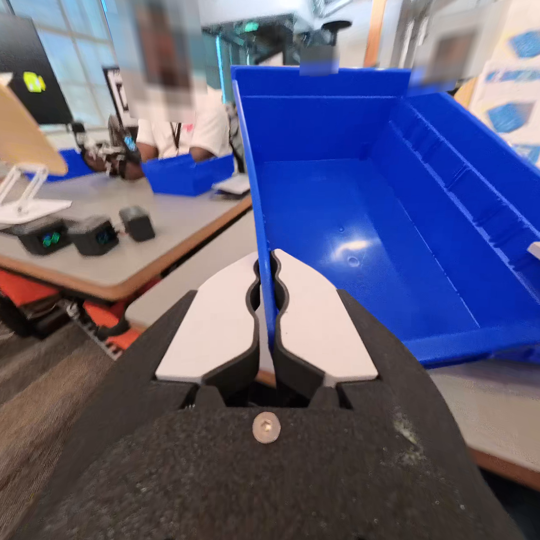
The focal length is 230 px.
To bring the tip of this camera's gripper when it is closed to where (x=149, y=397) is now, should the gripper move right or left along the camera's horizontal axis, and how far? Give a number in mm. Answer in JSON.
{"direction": "left", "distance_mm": 30}

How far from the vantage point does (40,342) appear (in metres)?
1.222

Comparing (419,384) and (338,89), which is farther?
(338,89)

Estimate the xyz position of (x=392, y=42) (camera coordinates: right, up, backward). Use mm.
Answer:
(2224, 4143, -4123)

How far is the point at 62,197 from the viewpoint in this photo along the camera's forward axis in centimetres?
81.7

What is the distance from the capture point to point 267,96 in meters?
0.249

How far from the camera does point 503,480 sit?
235mm

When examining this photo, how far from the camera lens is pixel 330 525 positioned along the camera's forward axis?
3.7 cm

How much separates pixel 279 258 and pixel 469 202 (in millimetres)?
206

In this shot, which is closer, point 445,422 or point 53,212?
point 445,422

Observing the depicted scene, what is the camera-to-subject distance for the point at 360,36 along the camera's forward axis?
3.888 metres

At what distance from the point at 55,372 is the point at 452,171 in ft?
5.158

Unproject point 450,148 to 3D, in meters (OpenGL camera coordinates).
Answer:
(0.173, 0.116, -0.217)

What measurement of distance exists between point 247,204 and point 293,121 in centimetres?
51.0

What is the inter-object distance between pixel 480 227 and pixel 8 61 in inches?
164.94

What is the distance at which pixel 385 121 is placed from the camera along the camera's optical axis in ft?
0.942

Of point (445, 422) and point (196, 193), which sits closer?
point (445, 422)

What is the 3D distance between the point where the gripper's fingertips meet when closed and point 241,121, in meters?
0.109

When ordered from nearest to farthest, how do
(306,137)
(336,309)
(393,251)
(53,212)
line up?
(336,309)
(393,251)
(306,137)
(53,212)

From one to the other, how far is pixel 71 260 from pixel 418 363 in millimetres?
593

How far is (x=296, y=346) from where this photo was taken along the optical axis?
0.071m

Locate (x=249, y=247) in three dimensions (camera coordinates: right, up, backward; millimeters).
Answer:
(-50, 54, -541)

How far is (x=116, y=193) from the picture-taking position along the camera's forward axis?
85.0 centimetres

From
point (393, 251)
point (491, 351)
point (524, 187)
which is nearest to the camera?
point (491, 351)

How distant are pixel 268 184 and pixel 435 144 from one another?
0.592ft

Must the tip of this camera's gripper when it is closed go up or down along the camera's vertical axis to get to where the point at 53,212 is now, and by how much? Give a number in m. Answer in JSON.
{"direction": "up", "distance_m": 0.168}

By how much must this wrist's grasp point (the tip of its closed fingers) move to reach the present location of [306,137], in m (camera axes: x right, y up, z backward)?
(0.048, 0.160, -0.147)
